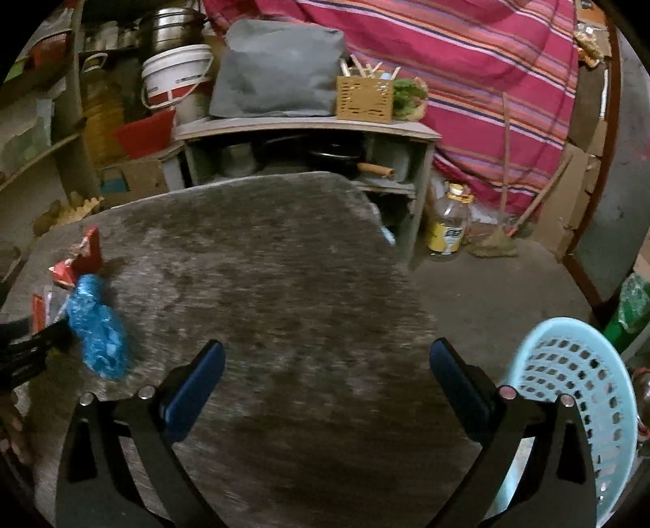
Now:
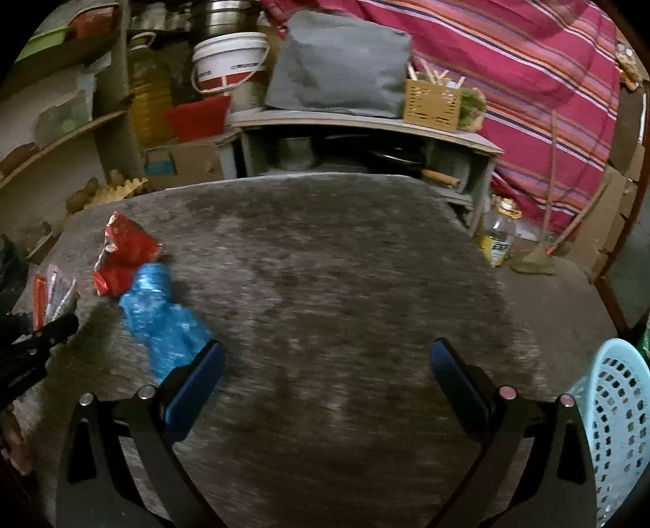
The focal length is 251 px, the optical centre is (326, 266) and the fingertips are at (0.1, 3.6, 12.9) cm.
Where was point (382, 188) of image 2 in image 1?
[289, 186]
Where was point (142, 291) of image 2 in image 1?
[80, 295]
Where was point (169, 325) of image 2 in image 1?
[97, 322]
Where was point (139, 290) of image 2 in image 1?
[77, 295]
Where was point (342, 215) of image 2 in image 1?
[246, 217]
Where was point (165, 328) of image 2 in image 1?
[93, 323]
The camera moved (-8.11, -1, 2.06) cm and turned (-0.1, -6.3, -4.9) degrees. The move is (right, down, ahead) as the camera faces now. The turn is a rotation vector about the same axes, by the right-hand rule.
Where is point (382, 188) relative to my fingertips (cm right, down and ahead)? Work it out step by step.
Same point in image 1: (289, 186)
Lens distortion: too large to triangulate
Depth ≈ 33.7 cm
Right of the camera ≈ 8.0 cm
Down from the camera ≈ -11.2 cm
From the fingertips = (right, down, depth) - fingertips = (8.0, -11.2, 33.7) - (0.1, 3.6, 12.9) = (7.9, -14.8, 20.8) cm
Between the fingers? no
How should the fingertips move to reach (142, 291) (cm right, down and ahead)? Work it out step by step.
Same point in image 1: (80, 295)
Lens distortion: noticeable, but triangulation still works here
With the camera's turn undone = (80, 295) rotated by (0.1, 6.3, 4.9) degrees = (128, 274)
Shift in y = 274 - 291 = -17 px
Pixels from centre = 274 - 266 = 8 px
Depth = (focal length * move down - pixels from centre * move ahead) / shift = (251 * (-1) - 8 * 2.06) / (-17) = (-251 - 16.48) / (-17) = -267.48 / (-17) = 15.7 cm
Right of the camera ≈ -14.4 cm
Down from the camera ≈ 1.9 cm
From the fingertips = (right, down, depth) - fingertips = (-14.4, 1.9, 15.7) - (0.1, 3.6, 12.9) = (-14.5, -1.7, 2.8) cm
Between the fingers? no
